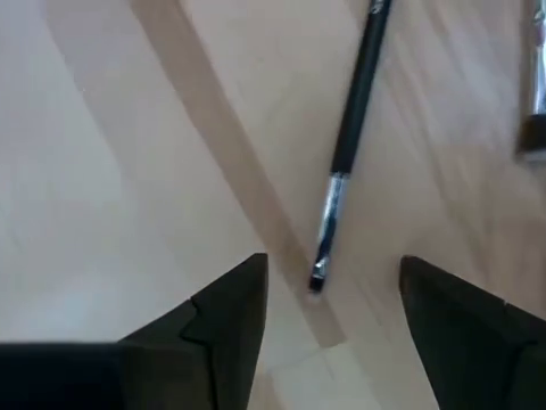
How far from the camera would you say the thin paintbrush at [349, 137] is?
10.5 centimetres
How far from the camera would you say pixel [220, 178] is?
11.6 centimetres
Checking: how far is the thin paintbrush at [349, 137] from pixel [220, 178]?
4.2 centimetres
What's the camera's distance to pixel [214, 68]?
11.3 centimetres
